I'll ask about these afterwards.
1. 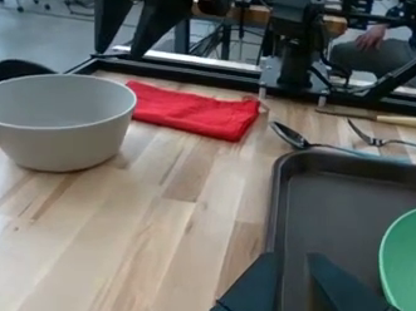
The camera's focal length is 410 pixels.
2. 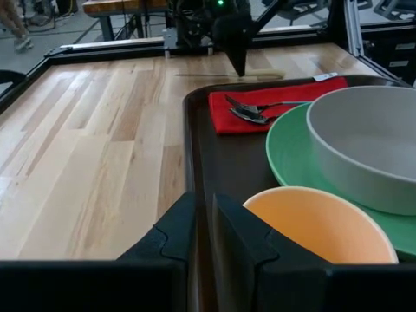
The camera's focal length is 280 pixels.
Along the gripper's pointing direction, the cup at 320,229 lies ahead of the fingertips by seven centimetres.
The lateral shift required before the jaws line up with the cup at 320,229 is eight centimetres to the right.
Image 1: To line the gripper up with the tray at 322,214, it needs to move six centimetres to the right.
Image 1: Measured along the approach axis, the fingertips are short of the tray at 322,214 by thirty-two centimetres.
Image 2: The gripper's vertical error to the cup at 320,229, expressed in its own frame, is six centimetres down.
